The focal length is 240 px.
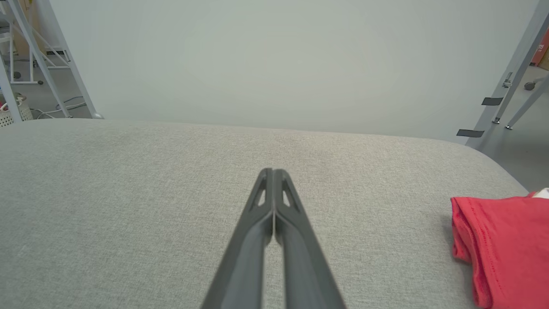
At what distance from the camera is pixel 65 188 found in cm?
31.3

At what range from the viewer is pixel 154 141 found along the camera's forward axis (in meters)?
0.418

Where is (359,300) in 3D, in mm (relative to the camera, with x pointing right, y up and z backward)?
(77, -133, -216)

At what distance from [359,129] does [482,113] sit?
304 mm

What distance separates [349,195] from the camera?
31.9 cm

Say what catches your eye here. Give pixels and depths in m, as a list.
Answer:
- garment (516, 255): 0.220 m

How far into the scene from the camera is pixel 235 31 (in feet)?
1.904

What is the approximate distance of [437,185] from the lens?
348 millimetres

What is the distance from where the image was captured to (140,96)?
731mm

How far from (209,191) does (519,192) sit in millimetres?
468

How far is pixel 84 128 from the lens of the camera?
1.522 ft

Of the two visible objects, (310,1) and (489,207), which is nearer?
(489,207)

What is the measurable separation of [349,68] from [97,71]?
0.746 meters

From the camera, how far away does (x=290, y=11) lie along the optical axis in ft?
1.771

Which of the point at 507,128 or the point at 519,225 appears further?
the point at 507,128

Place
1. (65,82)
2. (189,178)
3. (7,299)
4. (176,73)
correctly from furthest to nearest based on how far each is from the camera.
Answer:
1. (65,82)
2. (176,73)
3. (189,178)
4. (7,299)

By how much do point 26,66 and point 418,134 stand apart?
309.0cm

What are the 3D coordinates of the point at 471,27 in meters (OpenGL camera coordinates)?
(0.428, 0.276, -0.508)
